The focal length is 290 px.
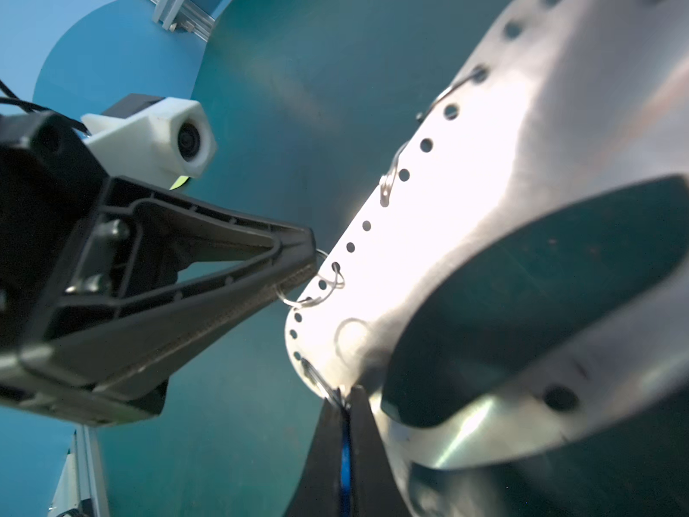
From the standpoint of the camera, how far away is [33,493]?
51.1 cm

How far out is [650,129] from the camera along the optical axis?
0.08 m

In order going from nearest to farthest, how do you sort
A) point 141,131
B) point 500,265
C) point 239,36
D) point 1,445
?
point 500,265, point 141,131, point 239,36, point 1,445

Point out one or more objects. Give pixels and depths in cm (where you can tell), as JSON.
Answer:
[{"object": "keys", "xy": [345, 451], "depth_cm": 7.6}, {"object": "wire ring", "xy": [322, 289]}]

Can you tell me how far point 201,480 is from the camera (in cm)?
21.1

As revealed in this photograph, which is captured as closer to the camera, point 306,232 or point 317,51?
point 306,232

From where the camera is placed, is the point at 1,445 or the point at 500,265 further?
the point at 1,445

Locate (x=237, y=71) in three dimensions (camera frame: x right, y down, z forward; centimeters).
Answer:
(-14.8, -24.2, 38.1)

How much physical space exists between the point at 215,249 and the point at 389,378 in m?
0.09

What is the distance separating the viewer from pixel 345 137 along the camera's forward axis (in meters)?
0.18

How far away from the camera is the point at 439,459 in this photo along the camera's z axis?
0.355 ft

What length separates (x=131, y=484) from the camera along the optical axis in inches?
11.61

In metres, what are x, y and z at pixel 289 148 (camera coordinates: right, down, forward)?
(-0.045, -0.085, 0.232)

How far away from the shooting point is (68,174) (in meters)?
0.09

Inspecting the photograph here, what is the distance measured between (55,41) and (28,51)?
4.1 centimetres

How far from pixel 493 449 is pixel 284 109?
262 mm

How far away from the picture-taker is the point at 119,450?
342mm

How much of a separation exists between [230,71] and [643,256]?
1.589 feet
